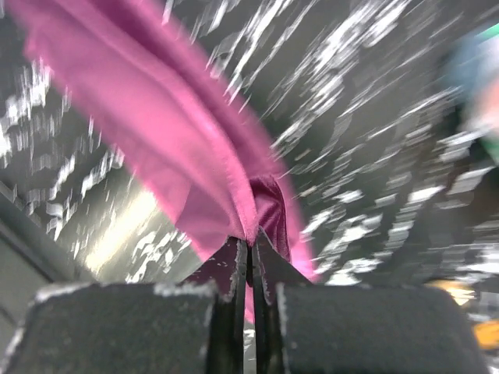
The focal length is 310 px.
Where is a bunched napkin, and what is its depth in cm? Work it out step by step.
Position in the image: (156, 132)
Opposite edges: (129, 166), (225, 84)
Size in the image = sqrt((225 - 129)^2 + (166 - 84)^2) = 126 px
Real size: about 17.2 cm
Depth = focal length * real size / size in the image = 310 * 17.2 / 126 = 42.3 cm
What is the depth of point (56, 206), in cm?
39.3
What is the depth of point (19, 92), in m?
0.41
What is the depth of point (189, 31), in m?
0.43
